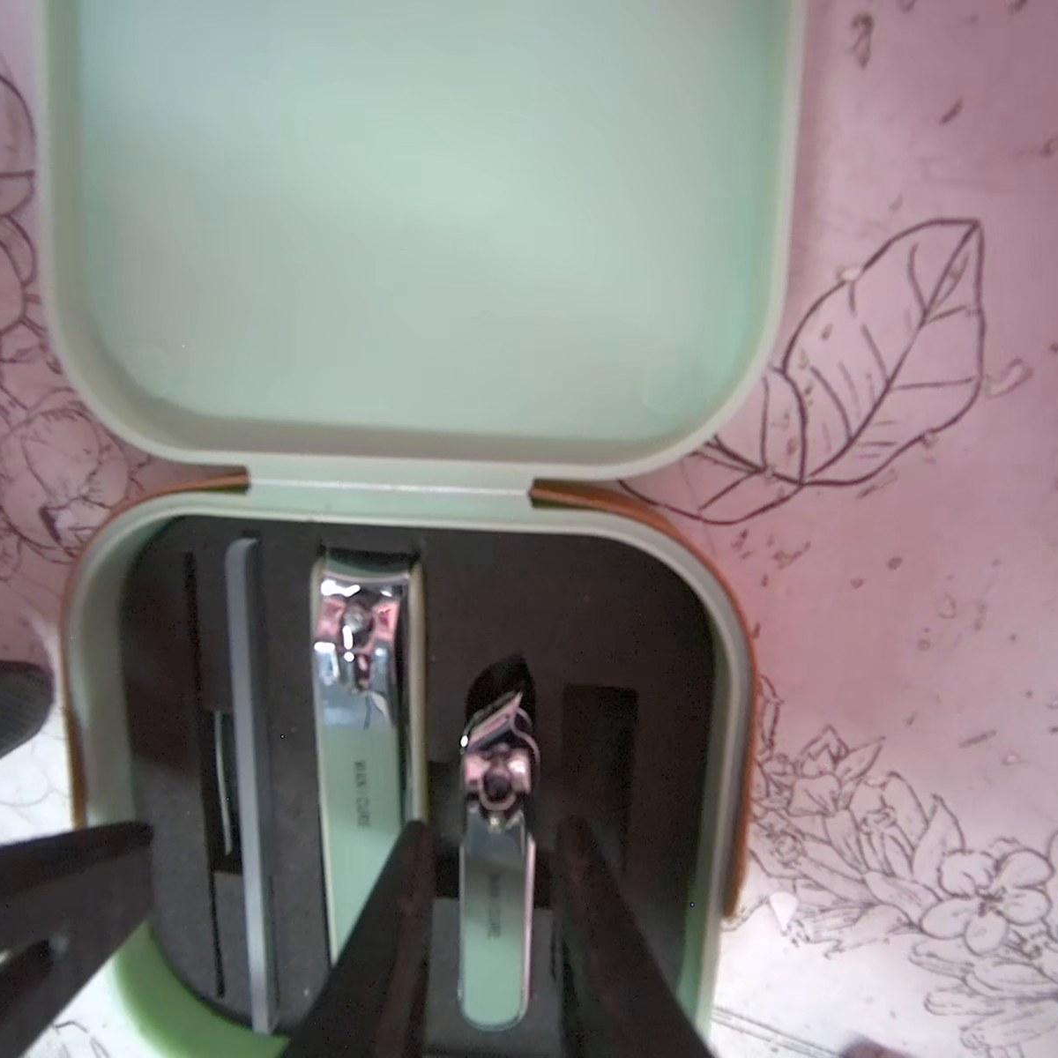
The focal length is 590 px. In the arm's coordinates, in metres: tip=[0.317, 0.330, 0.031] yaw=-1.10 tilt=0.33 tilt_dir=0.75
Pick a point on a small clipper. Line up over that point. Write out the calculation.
Small clipper: pixel (495, 907)
Going straight down, the gripper lands at: (499, 833)
Gap right in the picture ≈ -0.001 m
Gap up in the picture ≈ -0.014 m
Picture right, in the arm's axes = (cos(yaw), sin(yaw)) = (cos(-1.10), sin(-1.10)) = (0.454, -0.891)
Picture up, in the arm's axes = (-sin(yaw), cos(yaw)) = (0.891, 0.454)
Move = gap right * picture right + gap up * picture up = -0.001 * (0.454, -0.891) + (-0.014) * (0.891, 0.454) = (-0.013, -0.005) m
Target = tip + move = (0.317, 0.330) + (-0.013, -0.005) = (0.304, 0.325) m
Length of the move = sqrt((-0.013)^2 + (-0.005)^2) = 0.014 m
Already lined up (within 0.02 m)? 0.014 < 0.02, so yes
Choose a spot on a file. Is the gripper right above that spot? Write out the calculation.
File: pixel (247, 732)
Going straight down, the gripper lands at: (499, 833)
Gap right in the picture ≈ -0.044 m
Gap up in the picture ≈ 0.016 m
Picture right, in the arm's axes = (cos(yaw), sin(yaw)) = (cos(-1.10), sin(-1.10)) = (0.454, -0.891)
Picture up, in the arm's axes = (-sin(yaw), cos(yaw)) = (0.891, 0.454)
Move = gap right * picture right + gap up * picture up = -0.044 * (0.454, -0.891) + 0.016 * (0.891, 0.454) = (-0.006, 0.046) m
Target = tip + move = (0.317, 0.330) + (-0.006, 0.046) = (0.311, 0.376) m
Length of the move = sqrt((-0.006)^2 + 0.046^2) = 0.046 m
Lined up (within 0.02 m)? 0.046 >= 0.02, so no
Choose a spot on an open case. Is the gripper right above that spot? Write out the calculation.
Open case: pixel (728, 732)
Going straight down, the gripper lands at: (499, 833)
Gap right in the picture ≈ 0.036 m
Gap up in the picture ≈ 0.020 m
Picture right, in the arm's axes = (cos(yaw), sin(yaw)) = (cos(-1.10), sin(-1.10)) = (0.454, -0.891)
Picture up, in the arm's axes = (-sin(yaw), cos(yaw)) = (0.891, 0.454)
Move = gap right * picture right + gap up * picture up = 0.036 * (0.454, -0.891) + 0.020 * (0.891, 0.454) = (0.034, -0.023) m
Target = tip + move = (0.317, 0.330) + (0.034, -0.023) = (0.351, 0.307) m
Length of the move = sqrt(0.034^2 + (-0.023)^2) = 0.041 m
Lined up (within 0.02 m)? 0.041 >= 0.02, so no
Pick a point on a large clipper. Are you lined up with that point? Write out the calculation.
Large clipper: pixel (365, 732)
Going straight down, the gripper lands at: (499, 833)
Gap right in the picture ≈ -0.023 m
Gap up in the picture ≈ 0.017 m
Picture right, in the arm's axes = (cos(yaw), sin(yaw)) = (cos(-1.10), sin(-1.10)) = (0.454, -0.891)
Picture up, in the arm's axes = (-sin(yaw), cos(yaw)) = (0.891, 0.454)
Move = gap right * picture right + gap up * picture up = -0.023 * (0.454, -0.891) + 0.017 * (0.891, 0.454) = (0.005, 0.028) m
Target = tip + move = (0.317, 0.330) + (0.005, 0.028) = (0.322, 0.358) m
Length of the move = sqrt(0.005^2 + 0.028^2) = 0.028 m
Lined up (within 0.02 m)? 0.028 >= 0.02, so no
